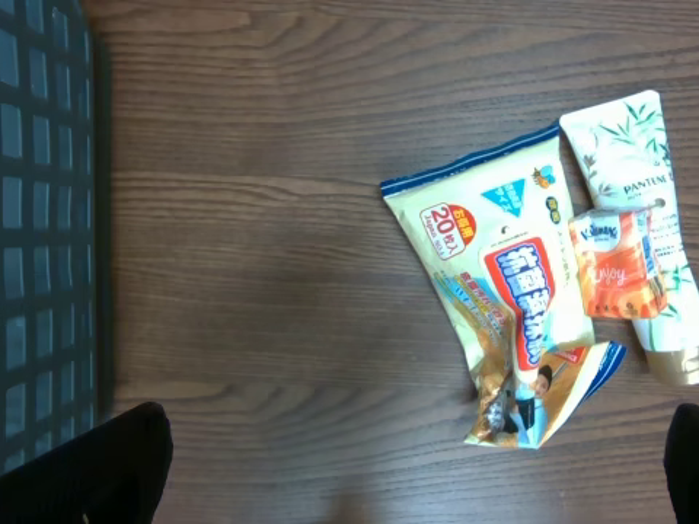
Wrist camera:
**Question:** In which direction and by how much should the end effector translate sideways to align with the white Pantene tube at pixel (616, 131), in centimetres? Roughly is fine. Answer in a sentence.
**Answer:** The left/right displacement of the white Pantene tube at pixel (616, 131) relative to the tool tip is 15 centimetres to the right.

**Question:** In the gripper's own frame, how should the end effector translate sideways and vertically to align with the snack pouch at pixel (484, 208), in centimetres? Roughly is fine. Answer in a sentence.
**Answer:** Aligning the claw with the snack pouch at pixel (484, 208) in the gripper's frame takes 5 centimetres to the right and 4 centimetres down.

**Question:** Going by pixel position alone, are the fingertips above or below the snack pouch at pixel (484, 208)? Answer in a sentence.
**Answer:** The fingertips appear below the snack pouch at pixel (484, 208) in the 2D image.

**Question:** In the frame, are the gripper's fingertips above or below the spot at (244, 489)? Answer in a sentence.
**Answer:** In the frame, the gripper's fingertips are above the spot at (244, 489).

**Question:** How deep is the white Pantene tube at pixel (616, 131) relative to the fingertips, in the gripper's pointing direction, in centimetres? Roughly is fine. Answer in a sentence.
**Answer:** In the pointing direction, the distance still to close between the jaws and the white Pantene tube at pixel (616, 131) is 28 centimetres.

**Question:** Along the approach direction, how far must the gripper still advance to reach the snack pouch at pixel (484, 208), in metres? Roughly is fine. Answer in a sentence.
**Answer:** Depth-wise, along the approach, the snack pouch at pixel (484, 208) lies in front of the fingers by 0.24 metres.

